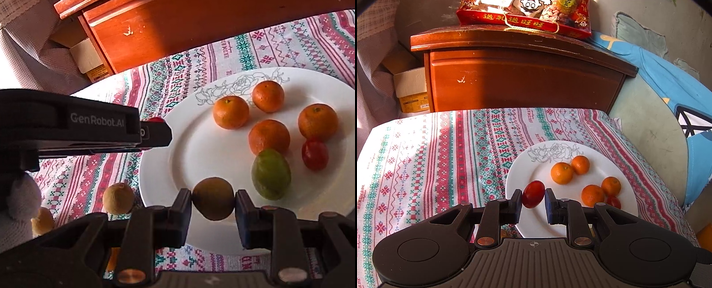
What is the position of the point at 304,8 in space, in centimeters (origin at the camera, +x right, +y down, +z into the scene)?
(17.5, -19.2, 32.4)

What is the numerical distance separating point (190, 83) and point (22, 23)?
17.82 inches

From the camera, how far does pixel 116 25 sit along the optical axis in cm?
39.2

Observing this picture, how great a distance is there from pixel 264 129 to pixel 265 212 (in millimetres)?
114

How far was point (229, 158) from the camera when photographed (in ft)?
0.746

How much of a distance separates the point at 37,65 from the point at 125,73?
28.6cm

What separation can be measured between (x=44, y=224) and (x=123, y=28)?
0.300 meters

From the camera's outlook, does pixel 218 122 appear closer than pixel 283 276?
No

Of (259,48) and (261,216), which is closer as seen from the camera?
(261,216)

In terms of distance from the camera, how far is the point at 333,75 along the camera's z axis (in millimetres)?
250

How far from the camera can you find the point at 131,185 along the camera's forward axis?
10.27 inches

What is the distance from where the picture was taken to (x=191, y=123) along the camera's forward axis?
275mm

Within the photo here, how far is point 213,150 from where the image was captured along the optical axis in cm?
24.2

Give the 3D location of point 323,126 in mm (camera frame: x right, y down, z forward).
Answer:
(107, -12, 182)

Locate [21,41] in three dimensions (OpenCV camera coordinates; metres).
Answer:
(-0.352, -0.216, 0.506)

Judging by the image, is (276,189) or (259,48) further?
(259,48)

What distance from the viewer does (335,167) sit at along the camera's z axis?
6.78 inches

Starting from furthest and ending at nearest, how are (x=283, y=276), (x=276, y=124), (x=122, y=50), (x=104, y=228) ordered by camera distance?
1. (x=122, y=50)
2. (x=276, y=124)
3. (x=104, y=228)
4. (x=283, y=276)

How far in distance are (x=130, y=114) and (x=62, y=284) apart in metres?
0.090

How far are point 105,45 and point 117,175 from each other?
0.804 feet

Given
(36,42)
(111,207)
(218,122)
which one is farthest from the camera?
(36,42)

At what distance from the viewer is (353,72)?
23.8 cm

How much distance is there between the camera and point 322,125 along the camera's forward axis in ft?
0.598
